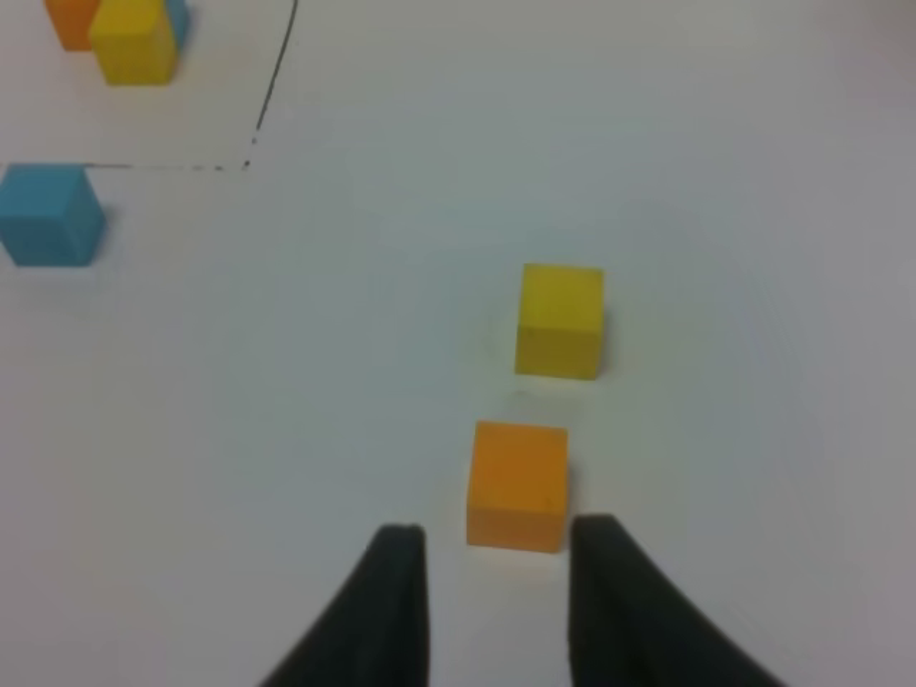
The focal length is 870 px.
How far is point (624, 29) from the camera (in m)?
0.635
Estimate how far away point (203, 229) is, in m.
0.508
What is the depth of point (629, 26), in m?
0.638
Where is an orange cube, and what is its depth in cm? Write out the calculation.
Pixel: (517, 484)
Edges: (513, 548), (523, 425)
Size in pixels = √((523 - 513)² + (548 - 425)²) = 123 px
Actual size ≈ 5.3 cm
Depth = focal length × actual size / size in pixels = 870 × 5.3 / 123 = 37.5 cm
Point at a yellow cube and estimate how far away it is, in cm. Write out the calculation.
Pixel: (561, 321)
Edges: (556, 377), (566, 265)
Size in pixels = √((566 - 556)² + (377 - 265)²) = 112 px
Actual size ≈ 5.6 cm
Depth = focal length × actual size / size in pixels = 870 × 5.6 / 112 = 43.5 cm
